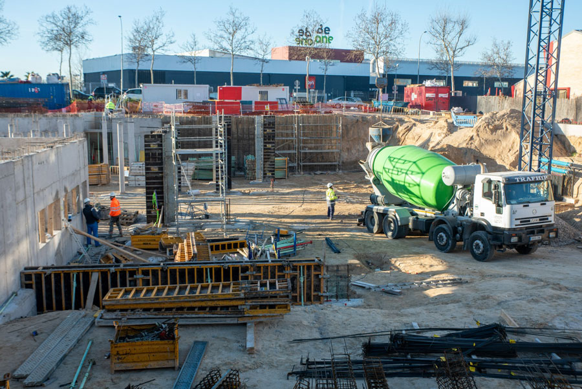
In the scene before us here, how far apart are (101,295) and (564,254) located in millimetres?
13763

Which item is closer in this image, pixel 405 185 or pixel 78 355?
pixel 78 355

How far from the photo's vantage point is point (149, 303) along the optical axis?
10227 mm

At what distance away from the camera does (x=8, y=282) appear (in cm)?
1093

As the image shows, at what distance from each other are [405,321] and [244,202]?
16452mm

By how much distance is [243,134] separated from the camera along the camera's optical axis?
35.2 meters

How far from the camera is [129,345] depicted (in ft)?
27.1

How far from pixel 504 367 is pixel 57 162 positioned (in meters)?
12.2

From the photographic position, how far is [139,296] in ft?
34.9

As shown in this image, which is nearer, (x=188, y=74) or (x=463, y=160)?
(x=463, y=160)

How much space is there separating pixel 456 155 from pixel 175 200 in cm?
1755

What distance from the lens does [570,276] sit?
45.5 feet

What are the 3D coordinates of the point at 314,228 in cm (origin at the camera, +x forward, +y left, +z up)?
(2047, -90, -131)

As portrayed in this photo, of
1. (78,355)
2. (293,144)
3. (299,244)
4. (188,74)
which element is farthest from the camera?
(188,74)

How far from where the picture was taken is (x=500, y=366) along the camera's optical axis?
26.2 ft

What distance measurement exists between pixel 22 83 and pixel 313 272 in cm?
4016

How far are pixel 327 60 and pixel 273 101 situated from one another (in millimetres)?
26960

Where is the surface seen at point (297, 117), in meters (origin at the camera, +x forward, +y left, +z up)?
(35.12, -0.40, 5.04)

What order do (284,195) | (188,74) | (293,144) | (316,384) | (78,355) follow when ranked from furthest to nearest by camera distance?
(188,74) → (293,144) → (284,195) → (78,355) → (316,384)

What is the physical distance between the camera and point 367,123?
3816cm

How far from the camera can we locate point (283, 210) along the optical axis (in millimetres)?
24125

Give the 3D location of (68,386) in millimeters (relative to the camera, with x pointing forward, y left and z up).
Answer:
(7844, 3248, -2808)

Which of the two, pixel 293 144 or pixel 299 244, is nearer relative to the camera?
pixel 299 244
